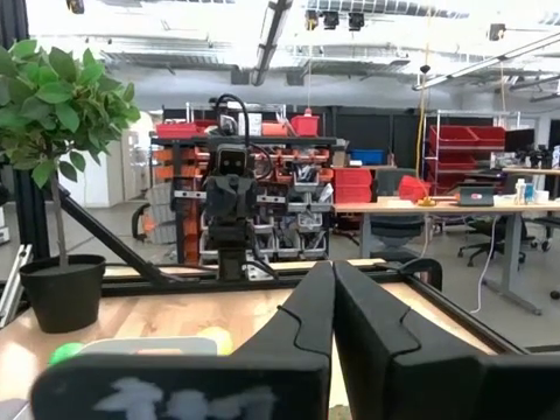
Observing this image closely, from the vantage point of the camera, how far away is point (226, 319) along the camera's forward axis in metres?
0.629

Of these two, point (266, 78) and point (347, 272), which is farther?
point (266, 78)

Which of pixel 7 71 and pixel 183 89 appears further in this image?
pixel 183 89

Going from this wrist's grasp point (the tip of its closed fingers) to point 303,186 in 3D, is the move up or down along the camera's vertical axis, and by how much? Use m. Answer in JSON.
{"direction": "up", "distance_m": 0.178}

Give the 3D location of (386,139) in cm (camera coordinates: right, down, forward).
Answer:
(149.6, -98.6, 523.7)

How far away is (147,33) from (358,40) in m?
2.718

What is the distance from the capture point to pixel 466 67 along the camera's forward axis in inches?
204.83

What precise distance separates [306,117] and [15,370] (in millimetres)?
2394

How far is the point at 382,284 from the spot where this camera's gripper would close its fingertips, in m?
0.728

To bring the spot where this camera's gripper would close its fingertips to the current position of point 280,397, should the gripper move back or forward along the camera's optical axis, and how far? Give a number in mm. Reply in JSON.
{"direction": "back", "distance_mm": 73}

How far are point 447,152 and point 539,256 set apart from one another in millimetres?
1793

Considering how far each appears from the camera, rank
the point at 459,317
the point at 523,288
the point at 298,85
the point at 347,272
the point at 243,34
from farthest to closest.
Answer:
the point at 298,85, the point at 243,34, the point at 523,288, the point at 459,317, the point at 347,272

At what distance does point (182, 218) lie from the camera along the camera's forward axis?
108.58 inches

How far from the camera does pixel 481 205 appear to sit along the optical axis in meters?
2.634

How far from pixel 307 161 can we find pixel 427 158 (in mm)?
3365

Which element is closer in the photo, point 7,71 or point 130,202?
point 7,71

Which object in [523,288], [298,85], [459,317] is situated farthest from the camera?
[298,85]

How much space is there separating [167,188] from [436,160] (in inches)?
147.91

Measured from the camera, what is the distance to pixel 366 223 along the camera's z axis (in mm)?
3002

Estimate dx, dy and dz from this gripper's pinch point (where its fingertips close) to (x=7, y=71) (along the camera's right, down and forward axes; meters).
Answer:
(-0.344, -0.186, 0.357)

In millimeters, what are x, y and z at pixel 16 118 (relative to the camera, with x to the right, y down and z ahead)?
(-323, -113, 473)

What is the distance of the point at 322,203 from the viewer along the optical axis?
2554 millimetres

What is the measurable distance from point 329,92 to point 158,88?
2423mm

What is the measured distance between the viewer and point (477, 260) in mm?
3961

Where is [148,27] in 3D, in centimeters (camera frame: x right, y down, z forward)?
(-163.3, -227.4, 475.1)

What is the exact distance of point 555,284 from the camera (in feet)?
10.914

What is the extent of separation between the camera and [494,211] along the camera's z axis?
257.4 centimetres
